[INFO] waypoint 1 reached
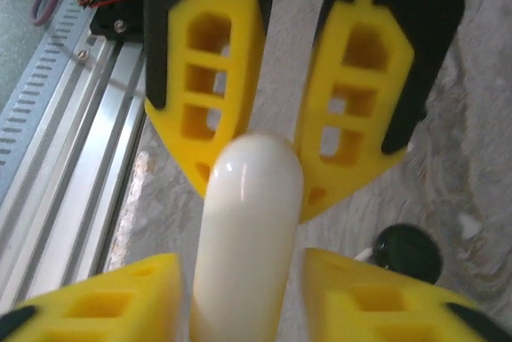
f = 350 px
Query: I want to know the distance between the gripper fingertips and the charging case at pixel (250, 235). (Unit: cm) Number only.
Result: 2.3
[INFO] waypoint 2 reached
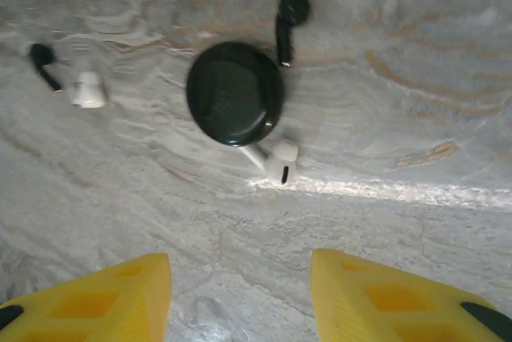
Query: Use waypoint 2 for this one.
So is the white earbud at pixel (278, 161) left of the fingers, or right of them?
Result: right
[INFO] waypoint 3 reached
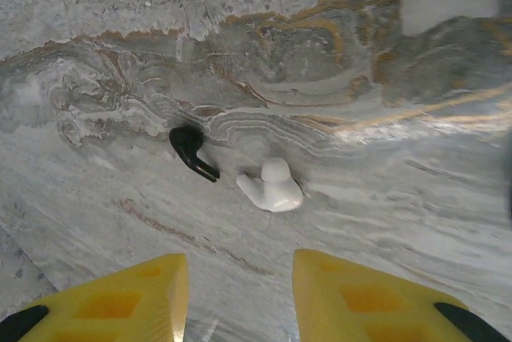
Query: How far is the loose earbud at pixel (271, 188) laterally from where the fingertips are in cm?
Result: 1.3 to the right
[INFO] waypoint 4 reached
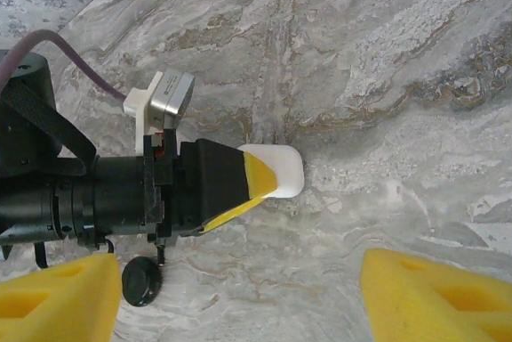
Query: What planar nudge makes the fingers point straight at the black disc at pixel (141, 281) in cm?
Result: 9.9 to the left and 21.5 down
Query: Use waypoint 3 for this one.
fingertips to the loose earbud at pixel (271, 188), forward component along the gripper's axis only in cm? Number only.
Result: 4.9
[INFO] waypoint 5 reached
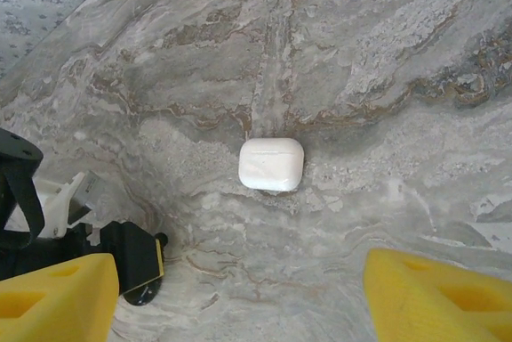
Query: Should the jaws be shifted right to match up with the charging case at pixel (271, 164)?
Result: Yep
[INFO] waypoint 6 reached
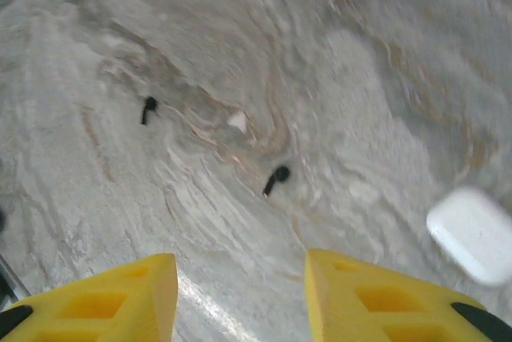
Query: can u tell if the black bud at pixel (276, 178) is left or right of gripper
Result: right
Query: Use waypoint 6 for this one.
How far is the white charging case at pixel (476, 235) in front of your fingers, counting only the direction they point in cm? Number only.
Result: 10.6
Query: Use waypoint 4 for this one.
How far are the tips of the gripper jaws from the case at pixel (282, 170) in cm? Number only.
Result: 19.3
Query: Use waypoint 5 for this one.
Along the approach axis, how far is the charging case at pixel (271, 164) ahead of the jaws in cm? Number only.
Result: 18.3
